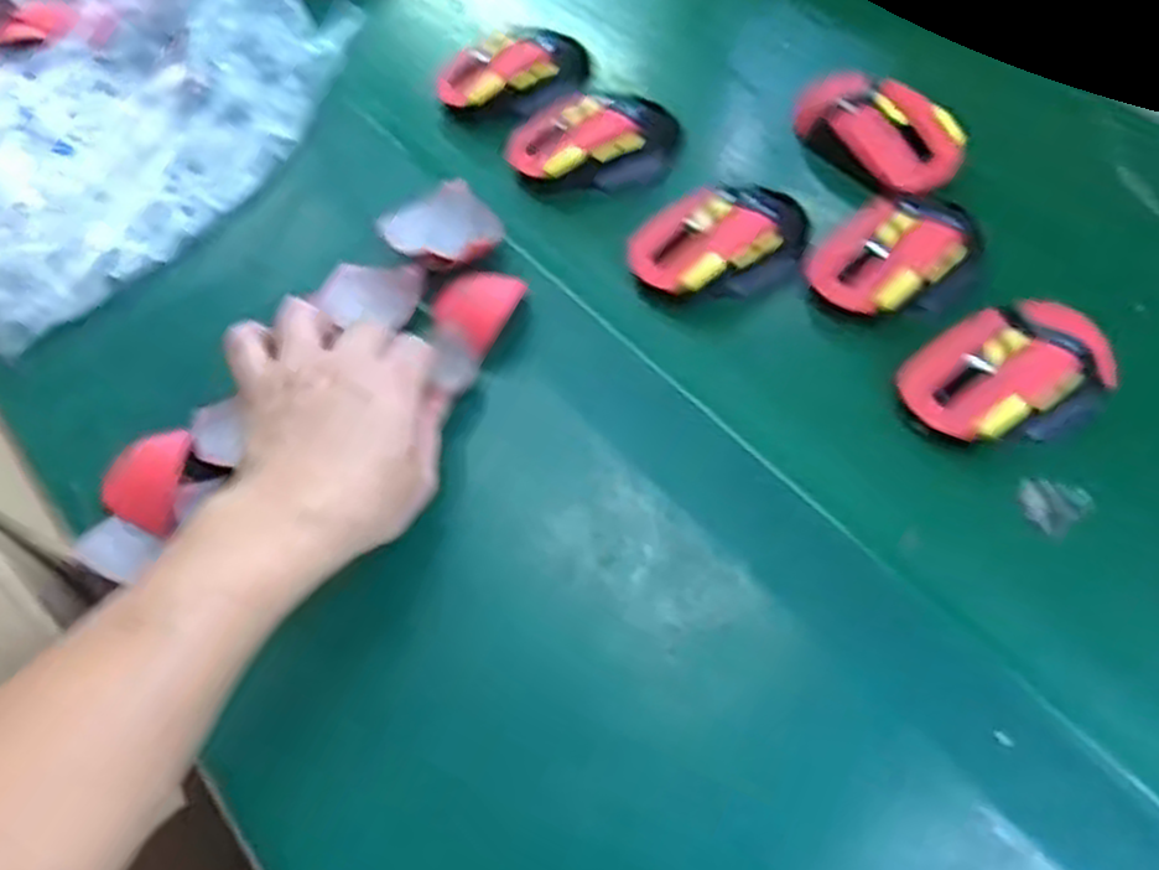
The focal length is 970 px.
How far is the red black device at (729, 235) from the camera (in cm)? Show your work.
Edges: (627, 245), (809, 236)
True size ≈ 11.1 cm
Apparent size = √((809 − 627)² + (245 − 236)²) = 182 px
Distance = focal length × true size / apparent size = 970 × 11.1 / 182 = 59.2 cm
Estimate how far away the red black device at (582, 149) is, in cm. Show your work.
Edges: (505, 146), (681, 139)
True size ≈ 11.8 cm
Apparent size = √((681 − 505)² + (146 − 139)²) = 176 px
Distance = focal length × true size / apparent size = 970 × 11.8 / 176 = 65.0 cm
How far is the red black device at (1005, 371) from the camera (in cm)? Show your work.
Edges: (893, 377), (1117, 377)
True size ≈ 11.9 cm
Apparent size = 1117 − 893 = 224 px
Distance = focal length × true size / apparent size = 970 × 11.9 / 224 = 51.5 cm
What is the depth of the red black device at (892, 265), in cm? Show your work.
Edges: (805, 259), (979, 258)
True size ≈ 10.2 cm
Apparent size = √((979 − 805)² + (259 − 258)²) = 174 px
Distance = focal length × true size / apparent size = 970 × 10.2 / 174 = 56.9 cm
